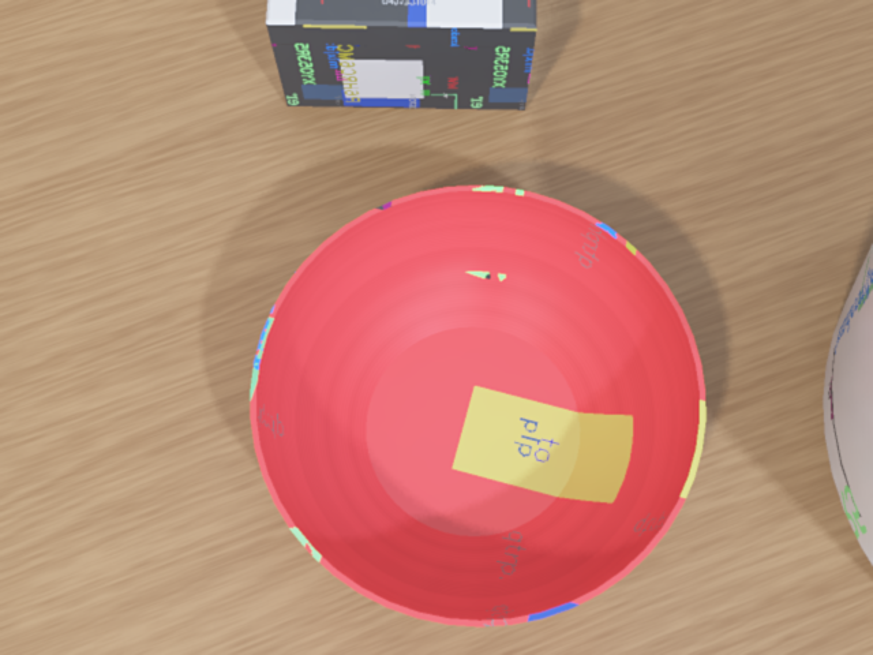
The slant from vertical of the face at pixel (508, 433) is 90 degrees.
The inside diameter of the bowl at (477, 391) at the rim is 10 cm.
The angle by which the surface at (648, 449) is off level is 53 degrees.
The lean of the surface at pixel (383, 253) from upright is 27 degrees.
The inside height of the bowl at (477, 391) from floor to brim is 3 cm.
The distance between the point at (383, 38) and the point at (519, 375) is 9 cm.
